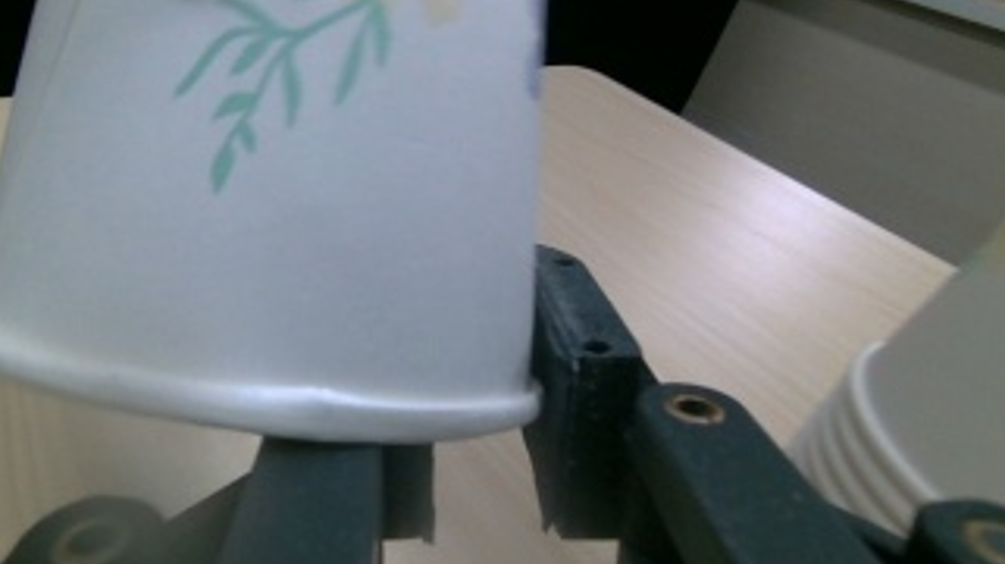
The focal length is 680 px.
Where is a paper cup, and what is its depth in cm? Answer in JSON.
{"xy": [255, 267], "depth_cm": 6.9}
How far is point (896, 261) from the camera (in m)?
0.422
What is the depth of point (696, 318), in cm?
33.3
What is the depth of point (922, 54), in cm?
104.8
